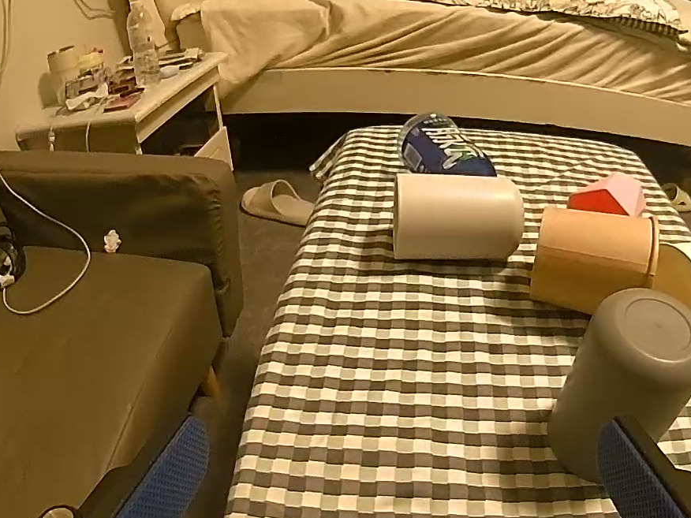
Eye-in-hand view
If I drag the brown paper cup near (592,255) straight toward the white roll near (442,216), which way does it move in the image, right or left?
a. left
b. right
a
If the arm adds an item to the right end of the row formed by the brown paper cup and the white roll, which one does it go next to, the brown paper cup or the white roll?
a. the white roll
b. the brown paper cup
b
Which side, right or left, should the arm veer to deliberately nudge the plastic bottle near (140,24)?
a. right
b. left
b
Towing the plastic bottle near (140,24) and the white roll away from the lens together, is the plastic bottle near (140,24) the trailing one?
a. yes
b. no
b
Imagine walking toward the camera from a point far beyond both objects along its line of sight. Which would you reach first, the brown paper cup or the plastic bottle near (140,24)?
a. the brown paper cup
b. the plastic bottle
b
